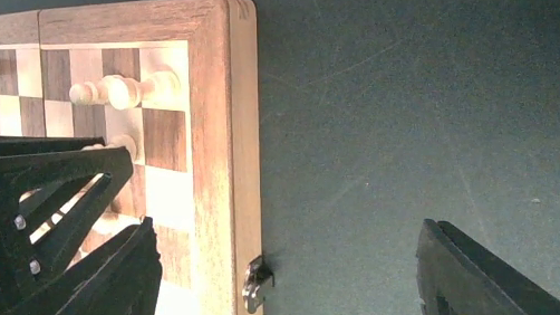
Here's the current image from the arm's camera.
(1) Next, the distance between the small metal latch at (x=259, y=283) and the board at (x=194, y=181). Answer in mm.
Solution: about 59mm
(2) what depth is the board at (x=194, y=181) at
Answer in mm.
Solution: about 211mm
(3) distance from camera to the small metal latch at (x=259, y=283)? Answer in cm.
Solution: about 21.3cm
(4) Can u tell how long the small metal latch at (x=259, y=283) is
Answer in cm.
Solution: about 2.5cm
